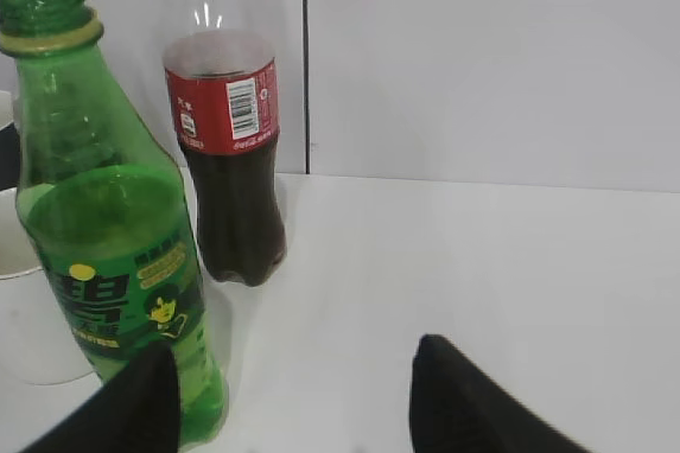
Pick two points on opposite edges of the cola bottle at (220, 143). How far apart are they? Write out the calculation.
True span ~ 5.9 cm
Edges: (181, 148), (278, 136)
Span in pixels = sqrt((278 - 181)**2 + (148 - 136)**2) = 98 px
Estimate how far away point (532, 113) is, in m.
0.447
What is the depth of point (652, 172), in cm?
46.2
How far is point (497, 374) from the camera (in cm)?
33.3
